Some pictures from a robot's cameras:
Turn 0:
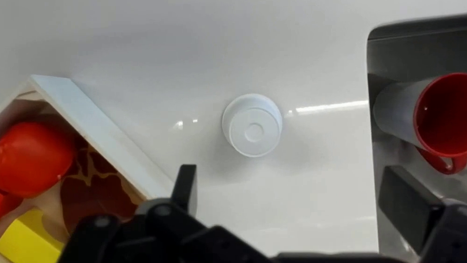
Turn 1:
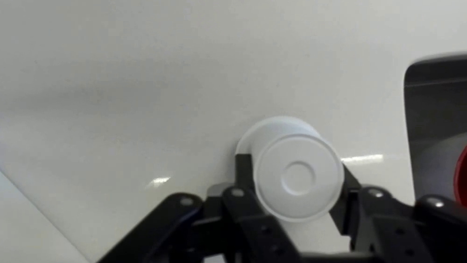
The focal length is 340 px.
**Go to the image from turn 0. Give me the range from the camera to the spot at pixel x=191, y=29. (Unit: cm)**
The depth is 28.3 centimeters.

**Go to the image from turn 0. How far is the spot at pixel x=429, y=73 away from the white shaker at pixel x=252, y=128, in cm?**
Close to 31.9 centimeters.

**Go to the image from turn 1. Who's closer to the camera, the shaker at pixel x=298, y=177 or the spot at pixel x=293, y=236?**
The shaker at pixel x=298, y=177 is in front.

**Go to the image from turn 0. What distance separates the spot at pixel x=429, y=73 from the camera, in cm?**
The spot at pixel x=429, y=73 sits about 44.9 centimeters away.

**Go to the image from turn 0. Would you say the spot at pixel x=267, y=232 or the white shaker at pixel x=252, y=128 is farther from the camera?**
The spot at pixel x=267, y=232 is the more distant one.

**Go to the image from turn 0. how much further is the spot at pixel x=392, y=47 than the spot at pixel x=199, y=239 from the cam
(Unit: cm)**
It's 34.6 centimeters deeper.

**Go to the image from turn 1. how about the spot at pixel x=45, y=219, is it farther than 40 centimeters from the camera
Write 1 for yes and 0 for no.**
0

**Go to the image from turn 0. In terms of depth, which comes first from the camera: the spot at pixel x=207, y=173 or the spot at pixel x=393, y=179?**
The spot at pixel x=393, y=179 sits closer.

